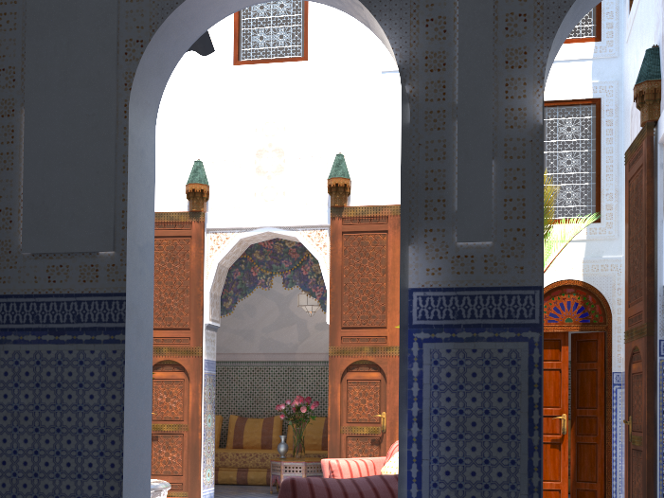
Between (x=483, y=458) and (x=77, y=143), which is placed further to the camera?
(x=77, y=143)

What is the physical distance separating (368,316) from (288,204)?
1175 mm

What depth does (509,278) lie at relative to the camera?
1935 millimetres

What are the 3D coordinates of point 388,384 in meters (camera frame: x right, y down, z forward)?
(0.45, 1.07, 6.50)

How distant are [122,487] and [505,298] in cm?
106

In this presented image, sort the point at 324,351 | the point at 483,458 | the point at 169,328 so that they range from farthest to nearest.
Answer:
1. the point at 324,351
2. the point at 169,328
3. the point at 483,458

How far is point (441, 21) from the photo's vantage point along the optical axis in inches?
82.2

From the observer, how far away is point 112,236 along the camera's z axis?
7.12 feet

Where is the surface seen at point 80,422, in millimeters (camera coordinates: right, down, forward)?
(-641, 442, 2107)

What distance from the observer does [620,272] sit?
6.32 m

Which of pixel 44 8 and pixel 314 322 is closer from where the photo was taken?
pixel 44 8

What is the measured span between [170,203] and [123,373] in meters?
5.27

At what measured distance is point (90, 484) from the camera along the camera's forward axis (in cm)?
207

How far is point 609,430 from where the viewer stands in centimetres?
612

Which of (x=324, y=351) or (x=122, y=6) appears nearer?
(x=122, y=6)

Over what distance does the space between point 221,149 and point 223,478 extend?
3.37 metres

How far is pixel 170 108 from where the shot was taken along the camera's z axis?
7423 mm

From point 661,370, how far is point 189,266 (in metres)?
3.99

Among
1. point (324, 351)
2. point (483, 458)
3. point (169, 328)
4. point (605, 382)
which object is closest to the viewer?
point (483, 458)

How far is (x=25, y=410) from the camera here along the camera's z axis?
2.15 metres

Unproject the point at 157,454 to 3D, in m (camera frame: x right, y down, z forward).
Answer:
(-1.45, 1.70, 6.79)

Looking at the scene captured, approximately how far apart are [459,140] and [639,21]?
4.31 metres

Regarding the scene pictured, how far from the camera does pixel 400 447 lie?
1799 mm
